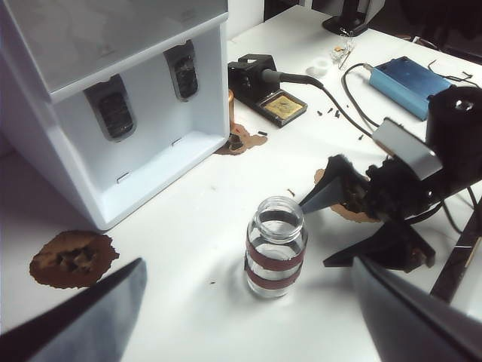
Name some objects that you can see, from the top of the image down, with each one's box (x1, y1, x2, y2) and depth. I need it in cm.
- white dispenser box: [0, 0, 229, 230], 35.0 cm
- black monitor stand: [322, 0, 368, 36], 78.4 cm
- white tape roll: [307, 57, 332, 78], 68.5 cm
- blue metal box: [370, 57, 452, 120], 60.3 cm
- brown stone coaster: [215, 123, 267, 155], 56.0 cm
- clear glass jar: [245, 196, 308, 298], 31.2 cm
- brown stone coaster: [29, 231, 119, 289], 42.0 cm

